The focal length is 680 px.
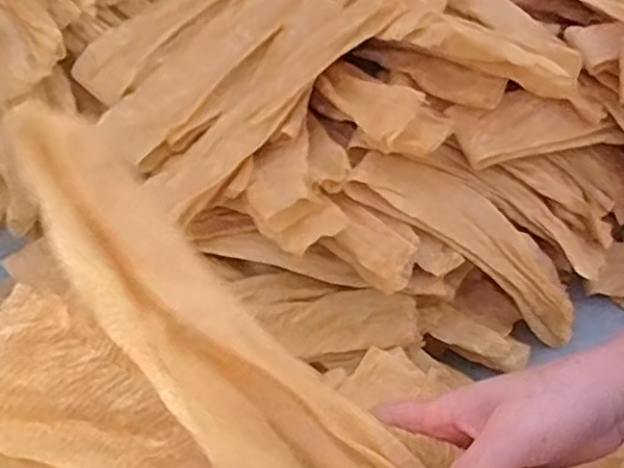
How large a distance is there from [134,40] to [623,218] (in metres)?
0.67

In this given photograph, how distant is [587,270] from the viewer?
837 mm

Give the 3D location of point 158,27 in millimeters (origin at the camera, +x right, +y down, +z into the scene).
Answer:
(-181, -249, 929)

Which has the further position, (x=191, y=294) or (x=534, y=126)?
(x=534, y=126)

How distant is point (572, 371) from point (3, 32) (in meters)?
0.84

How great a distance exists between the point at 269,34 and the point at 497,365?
1.640ft

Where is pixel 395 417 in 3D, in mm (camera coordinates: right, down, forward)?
(43, 94, 339)

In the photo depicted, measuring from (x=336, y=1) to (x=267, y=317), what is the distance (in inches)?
15.23

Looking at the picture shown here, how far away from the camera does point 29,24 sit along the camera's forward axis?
923mm

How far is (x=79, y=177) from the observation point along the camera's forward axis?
37.0 centimetres

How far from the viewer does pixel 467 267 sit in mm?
825

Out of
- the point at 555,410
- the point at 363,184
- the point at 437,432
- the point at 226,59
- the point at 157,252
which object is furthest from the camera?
the point at 226,59

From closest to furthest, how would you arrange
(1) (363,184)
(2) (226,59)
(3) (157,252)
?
(3) (157,252) → (1) (363,184) → (2) (226,59)

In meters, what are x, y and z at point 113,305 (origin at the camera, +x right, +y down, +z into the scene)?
(-0.083, 0.032, 0.309)

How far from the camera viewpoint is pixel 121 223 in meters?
0.37

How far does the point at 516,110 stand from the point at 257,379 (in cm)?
61.0

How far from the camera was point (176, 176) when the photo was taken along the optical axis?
841mm

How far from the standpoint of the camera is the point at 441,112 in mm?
834

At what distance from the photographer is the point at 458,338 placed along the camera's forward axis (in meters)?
0.83

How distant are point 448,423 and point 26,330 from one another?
0.21 meters

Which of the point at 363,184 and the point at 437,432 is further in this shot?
the point at 363,184

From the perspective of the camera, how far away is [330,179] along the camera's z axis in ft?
2.58
